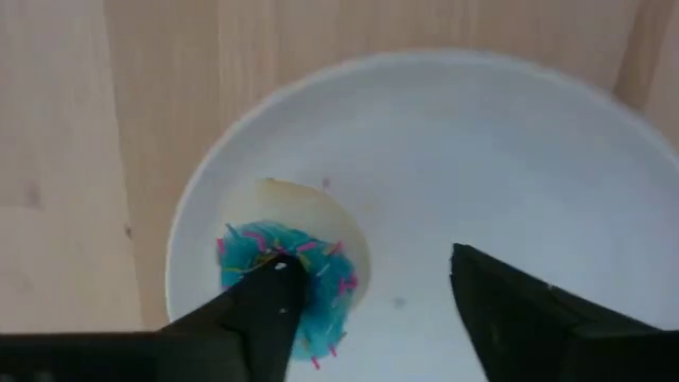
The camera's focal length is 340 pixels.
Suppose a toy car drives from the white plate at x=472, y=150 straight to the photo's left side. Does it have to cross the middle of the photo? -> yes
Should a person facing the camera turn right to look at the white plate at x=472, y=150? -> no
